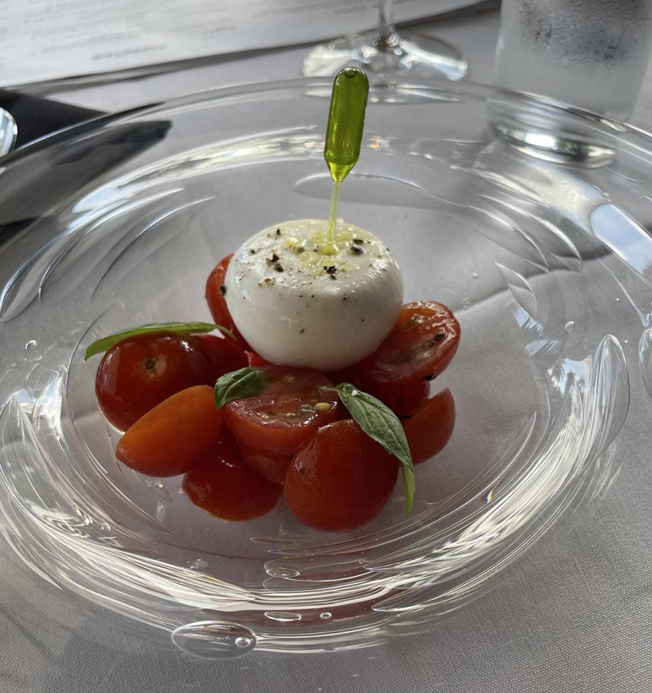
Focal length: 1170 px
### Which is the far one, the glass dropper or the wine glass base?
the wine glass base

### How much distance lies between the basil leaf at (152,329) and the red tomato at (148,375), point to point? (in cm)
1.5 centimeters

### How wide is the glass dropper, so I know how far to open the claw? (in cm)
1.1 centimeters

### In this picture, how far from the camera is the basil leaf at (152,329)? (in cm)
36.1 centimeters

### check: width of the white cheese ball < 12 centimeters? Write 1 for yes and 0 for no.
1

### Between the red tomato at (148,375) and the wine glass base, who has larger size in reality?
the wine glass base

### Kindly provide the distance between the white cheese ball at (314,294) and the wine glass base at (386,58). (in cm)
22.5 centimeters

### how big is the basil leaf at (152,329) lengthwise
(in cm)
4.3 centimeters

